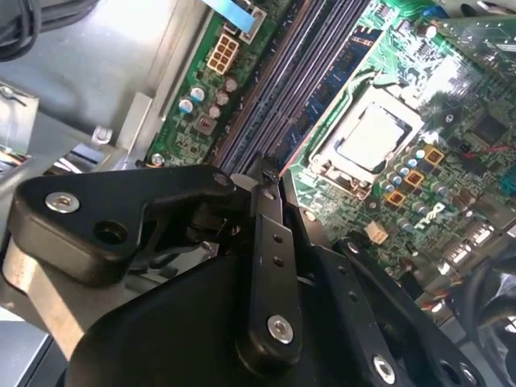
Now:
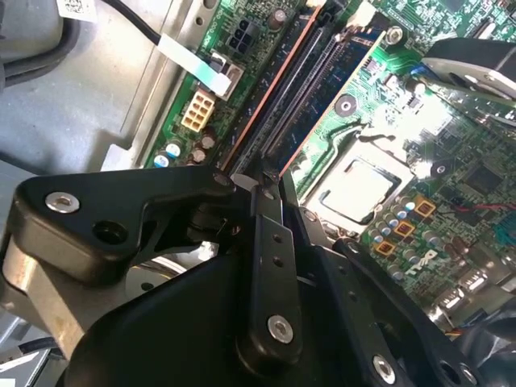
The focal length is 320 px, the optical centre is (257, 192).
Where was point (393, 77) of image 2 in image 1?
[406, 23]
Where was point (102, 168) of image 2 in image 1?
[126, 120]
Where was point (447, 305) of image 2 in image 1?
[455, 260]
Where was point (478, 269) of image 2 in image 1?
[484, 221]
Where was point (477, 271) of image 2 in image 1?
[483, 223]
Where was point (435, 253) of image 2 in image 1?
[443, 206]
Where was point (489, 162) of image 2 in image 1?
[495, 111]
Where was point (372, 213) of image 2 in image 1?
[384, 162]
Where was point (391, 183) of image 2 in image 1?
[402, 131]
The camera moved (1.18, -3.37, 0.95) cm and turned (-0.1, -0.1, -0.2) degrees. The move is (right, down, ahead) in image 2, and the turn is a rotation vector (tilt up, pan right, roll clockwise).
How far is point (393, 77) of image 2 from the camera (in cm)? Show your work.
Same point in image 1: (406, 23)
Lens distortion: small
With the camera's turn undone = (406, 23) rotated by (0.1, 0.1, 0.2) degrees = (407, 23)
Shift in y = 23 - 77 = -54 px
Pixels from centre = 23 - 192 = -169 px
Depth = (focal length * move down - pixels from centre * move ahead) / shift = (320 * (-3.37) - (-169) * 0.95) / (-54) = (-1078.4 - (-160.55)) / (-54) = -917.85 / (-54) = 17.0 cm
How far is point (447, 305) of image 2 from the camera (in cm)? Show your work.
Same point in image 1: (455, 260)
Lens distortion: small
With the camera's turn undone = (455, 260) rotated by (0.1, 0.1, 0.2) degrees = (455, 260)
Shift in y = 260 - 305 = -45 px
Pixels from centre = 260 - 192 = 68 px
Depth = (focal length * move down - pixels from centre * move ahead) / shift = (320 * (-3.37) - 68 * 0.95) / (-45) = (-1078.4 - 64.6) / (-45) = -1143 / (-45) = 25.4 cm
